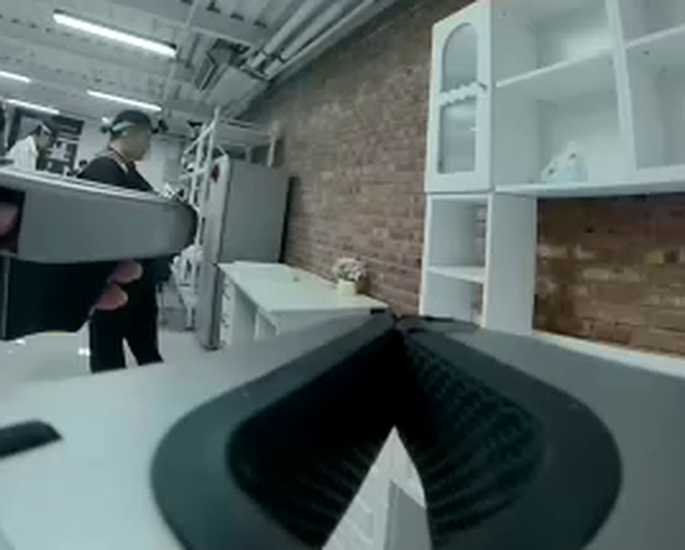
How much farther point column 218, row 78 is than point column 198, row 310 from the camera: 0.6 m.
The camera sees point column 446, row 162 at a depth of 1.2 m.
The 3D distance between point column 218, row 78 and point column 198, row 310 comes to 2.5 m.
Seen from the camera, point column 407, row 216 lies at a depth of 1.9 m.
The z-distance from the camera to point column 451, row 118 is 1.1 m.
